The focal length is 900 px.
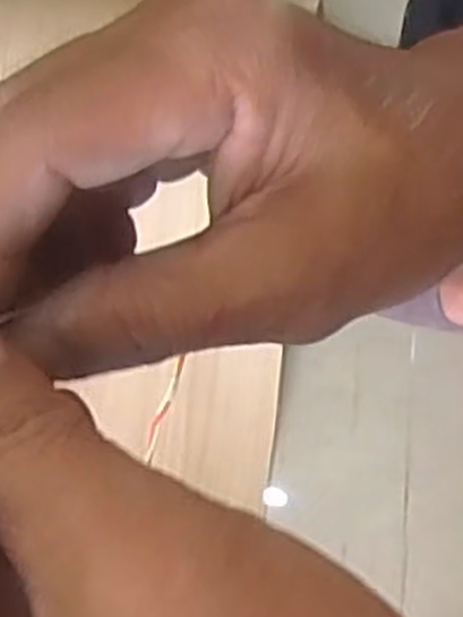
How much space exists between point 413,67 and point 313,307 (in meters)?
0.059

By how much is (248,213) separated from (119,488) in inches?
2.38

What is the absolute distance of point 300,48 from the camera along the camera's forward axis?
0.547 ft

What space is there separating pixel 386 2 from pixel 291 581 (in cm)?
90.1

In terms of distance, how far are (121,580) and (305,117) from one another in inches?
3.38

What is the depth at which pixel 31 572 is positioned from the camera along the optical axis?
14.7 centimetres

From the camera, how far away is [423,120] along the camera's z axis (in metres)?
0.181

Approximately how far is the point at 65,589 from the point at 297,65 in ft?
0.318

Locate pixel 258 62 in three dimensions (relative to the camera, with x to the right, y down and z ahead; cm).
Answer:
(0.5, -4.6, 16.2)

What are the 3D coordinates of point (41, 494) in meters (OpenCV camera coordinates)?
(-0.030, 0.028, 0.149)

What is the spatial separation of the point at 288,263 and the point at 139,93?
0.045 meters

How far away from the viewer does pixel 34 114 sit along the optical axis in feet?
0.518

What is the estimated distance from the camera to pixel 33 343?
7.02 inches

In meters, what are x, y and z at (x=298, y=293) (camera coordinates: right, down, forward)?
(0.013, -0.003, 0.180)

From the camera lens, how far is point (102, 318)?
17.6cm

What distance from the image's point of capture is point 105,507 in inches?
5.66

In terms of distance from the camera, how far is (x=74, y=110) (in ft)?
0.516

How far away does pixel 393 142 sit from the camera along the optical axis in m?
0.176
